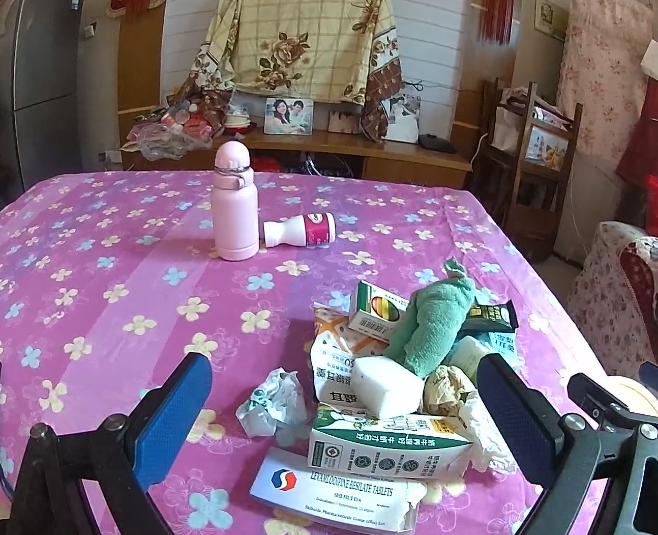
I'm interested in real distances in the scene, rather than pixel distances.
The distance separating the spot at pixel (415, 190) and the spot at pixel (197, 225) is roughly 0.55 meters.
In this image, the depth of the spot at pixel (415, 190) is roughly 0.80 meters.
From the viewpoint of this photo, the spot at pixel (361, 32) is 1.23 meters away.
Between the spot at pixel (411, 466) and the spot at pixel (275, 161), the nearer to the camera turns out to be the spot at pixel (411, 466).
